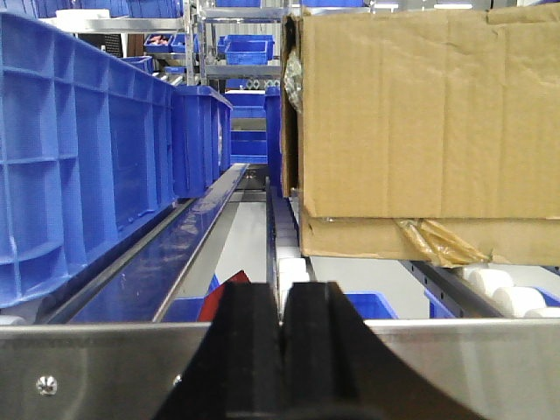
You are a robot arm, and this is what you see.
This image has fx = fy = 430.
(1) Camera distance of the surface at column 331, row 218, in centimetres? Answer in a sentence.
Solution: The distance between the lens and the surface at column 331, row 218 is 35.0 centimetres.
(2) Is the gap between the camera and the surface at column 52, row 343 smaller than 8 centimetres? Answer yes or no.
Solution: No
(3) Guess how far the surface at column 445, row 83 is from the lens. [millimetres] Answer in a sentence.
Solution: The depth of the surface at column 445, row 83 is 323 millimetres.
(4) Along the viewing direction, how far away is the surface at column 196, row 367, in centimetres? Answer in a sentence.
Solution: From the viewpoint of this photo, the surface at column 196, row 367 is 8.2 centimetres away.
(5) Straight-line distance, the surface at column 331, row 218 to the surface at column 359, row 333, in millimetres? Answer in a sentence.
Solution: The distance of the surface at column 331, row 218 from the surface at column 359, row 333 is about 262 millimetres.
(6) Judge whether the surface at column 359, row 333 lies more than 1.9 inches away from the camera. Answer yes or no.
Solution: Yes
